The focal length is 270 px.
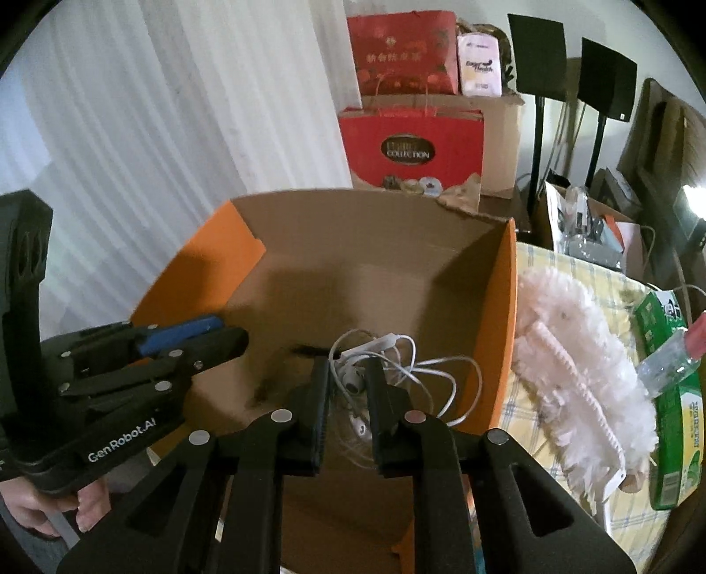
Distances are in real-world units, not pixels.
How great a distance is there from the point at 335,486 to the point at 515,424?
14.8cm

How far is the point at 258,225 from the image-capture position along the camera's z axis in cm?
31.2

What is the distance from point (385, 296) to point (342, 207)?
96 millimetres

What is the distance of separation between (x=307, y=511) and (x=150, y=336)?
0.552 ft

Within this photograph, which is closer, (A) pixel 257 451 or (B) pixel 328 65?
(A) pixel 257 451

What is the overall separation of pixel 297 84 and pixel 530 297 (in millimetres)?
423

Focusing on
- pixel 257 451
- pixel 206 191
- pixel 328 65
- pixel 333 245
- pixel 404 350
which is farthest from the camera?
pixel 328 65

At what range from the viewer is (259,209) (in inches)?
11.44

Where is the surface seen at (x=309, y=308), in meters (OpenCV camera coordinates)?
(-0.037, 0.016, 0.279)

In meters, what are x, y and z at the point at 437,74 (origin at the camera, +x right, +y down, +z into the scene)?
(0.190, -0.455, 0.406)

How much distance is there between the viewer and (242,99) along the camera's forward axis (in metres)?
0.253

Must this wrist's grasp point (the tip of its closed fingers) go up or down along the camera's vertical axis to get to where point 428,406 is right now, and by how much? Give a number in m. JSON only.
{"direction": "down", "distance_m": 0.050}

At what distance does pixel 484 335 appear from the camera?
18.3 cm

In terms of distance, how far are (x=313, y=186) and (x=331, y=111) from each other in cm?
14.5

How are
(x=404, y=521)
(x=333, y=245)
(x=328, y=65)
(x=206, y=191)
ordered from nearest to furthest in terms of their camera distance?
(x=404, y=521) < (x=333, y=245) < (x=206, y=191) < (x=328, y=65)

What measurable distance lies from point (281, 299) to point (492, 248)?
0.220 m

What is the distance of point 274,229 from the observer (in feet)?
1.015

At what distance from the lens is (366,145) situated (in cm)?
53.4

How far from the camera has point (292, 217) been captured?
285 millimetres

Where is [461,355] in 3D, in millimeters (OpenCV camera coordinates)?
(97, 52, 209)

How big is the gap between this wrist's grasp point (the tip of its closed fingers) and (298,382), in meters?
0.118

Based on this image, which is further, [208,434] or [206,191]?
[206,191]

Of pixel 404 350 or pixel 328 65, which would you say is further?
pixel 328 65

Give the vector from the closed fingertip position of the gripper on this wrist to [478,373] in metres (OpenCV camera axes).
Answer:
(0.087, 0.017, 0.031)

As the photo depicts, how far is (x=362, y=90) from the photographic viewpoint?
1.609 feet

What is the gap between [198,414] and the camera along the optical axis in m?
0.227

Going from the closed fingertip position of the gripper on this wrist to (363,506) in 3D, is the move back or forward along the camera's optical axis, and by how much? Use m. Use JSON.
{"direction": "forward", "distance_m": 0.025}
